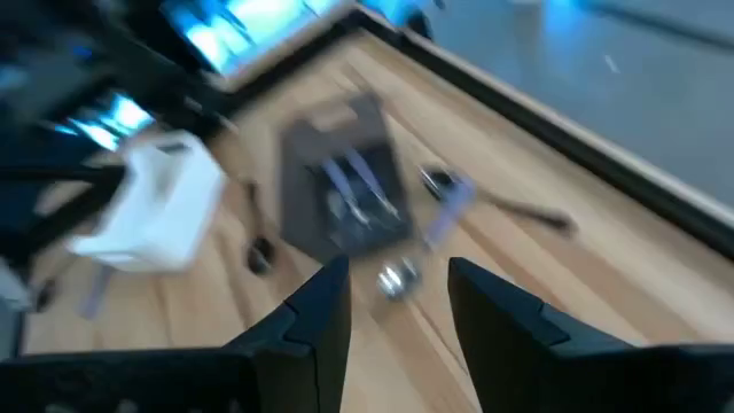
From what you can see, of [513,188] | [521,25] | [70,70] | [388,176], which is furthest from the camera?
[521,25]

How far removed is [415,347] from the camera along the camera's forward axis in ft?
1.168

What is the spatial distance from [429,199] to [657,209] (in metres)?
0.224

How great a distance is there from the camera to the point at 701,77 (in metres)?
1.387

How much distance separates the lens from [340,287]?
0.266 feet

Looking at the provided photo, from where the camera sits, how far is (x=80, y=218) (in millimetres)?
659

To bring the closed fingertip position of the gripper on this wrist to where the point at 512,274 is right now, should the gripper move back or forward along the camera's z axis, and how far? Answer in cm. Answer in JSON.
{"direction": "forward", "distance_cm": 25.5}

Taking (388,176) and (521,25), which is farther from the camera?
(521,25)

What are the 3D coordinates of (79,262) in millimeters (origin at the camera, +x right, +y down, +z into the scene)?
(-483, 92, 602)

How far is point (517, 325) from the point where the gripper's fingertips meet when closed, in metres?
0.045

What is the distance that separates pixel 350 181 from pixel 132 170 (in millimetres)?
368

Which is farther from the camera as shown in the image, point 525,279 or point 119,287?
point 119,287

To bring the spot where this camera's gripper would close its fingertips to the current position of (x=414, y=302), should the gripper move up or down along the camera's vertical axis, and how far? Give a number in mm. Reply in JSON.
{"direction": "down", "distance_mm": 80}

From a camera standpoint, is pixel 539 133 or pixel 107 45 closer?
pixel 539 133

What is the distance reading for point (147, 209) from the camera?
1.887 ft

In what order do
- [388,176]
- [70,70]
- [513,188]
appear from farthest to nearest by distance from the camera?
[70,70], [388,176], [513,188]

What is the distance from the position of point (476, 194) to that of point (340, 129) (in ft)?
0.655

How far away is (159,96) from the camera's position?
605 millimetres

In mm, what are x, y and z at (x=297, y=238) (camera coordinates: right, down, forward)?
(-98, 41, 475)

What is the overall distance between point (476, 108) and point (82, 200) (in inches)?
27.77

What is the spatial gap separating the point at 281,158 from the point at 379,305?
0.971 ft

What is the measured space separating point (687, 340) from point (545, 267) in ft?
0.380

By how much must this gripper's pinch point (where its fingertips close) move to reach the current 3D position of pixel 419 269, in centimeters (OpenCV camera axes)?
(3.7, 4.8, 28.8)

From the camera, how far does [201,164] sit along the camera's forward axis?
558 mm

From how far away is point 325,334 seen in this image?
6.3 cm

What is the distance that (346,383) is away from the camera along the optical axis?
0.358 m

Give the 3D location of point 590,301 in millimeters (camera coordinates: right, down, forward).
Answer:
(192, 85, 328)
